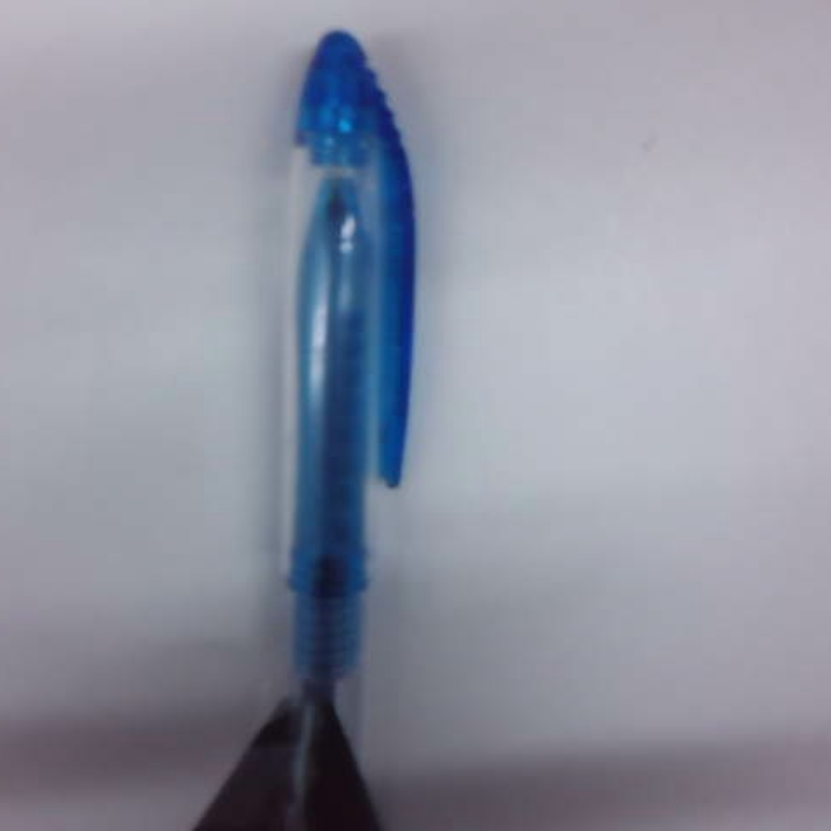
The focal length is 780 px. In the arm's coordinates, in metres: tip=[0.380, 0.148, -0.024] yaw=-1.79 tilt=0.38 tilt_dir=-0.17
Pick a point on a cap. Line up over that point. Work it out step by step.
Cap: pixel (345, 260)
Going straight down, the gripper lands at: (324, 642)
Offset right in the picture ≈ 0.003 m
Offset up in the picture ≈ 0.055 m
Picture right, in the arm's axes = (cos(yaw), sin(yaw)) = (cos(-1.79), sin(-1.79)) = (-0.217, -0.976)
Picture up, in the arm's axes = (-sin(yaw), cos(yaw)) = (0.976, -0.217)
Move = offset right * picture right + offset up * picture up = 0.003 * (-0.217, -0.976) + 0.055 * (0.976, -0.217) = (0.053, -0.015) m
Target = tip + move = (0.380, 0.148) + (0.053, -0.015) = (0.433, 0.133) m
Distance to move = sqrt(0.053^2 + (-0.015)^2) = 0.055 m
Lined up to begin with (within 0.02 m)? 0.055 >= 0.02, so no
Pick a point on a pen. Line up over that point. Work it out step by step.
Pen: pixel (331, 347)
Going straight down, the gripper lands at: (324, 642)
Offset right in the picture ≈ 0.001 m
Offset up in the picture ≈ 0.044 m
Picture right, in the arm's axes = (cos(yaw), sin(yaw)) = (cos(-1.79), sin(-1.79)) = (-0.217, -0.976)
Picture up, in the arm's axes = (-sin(yaw), cos(yaw)) = (0.976, -0.217)
Move = offset right * picture right + offset up * picture up = 0.001 * (-0.217, -0.976) + 0.044 * (0.976, -0.217) = (0.043, -0.011) m
Target = tip + move = (0.380, 0.148) + (0.043, -0.011) = (0.423, 0.137) m
Distance to move = sqrt(0.043^2 + (-0.011)^2) = 0.044 m
Lined up to begin with (within 0.02 m)? 0.044 >= 0.02, so no
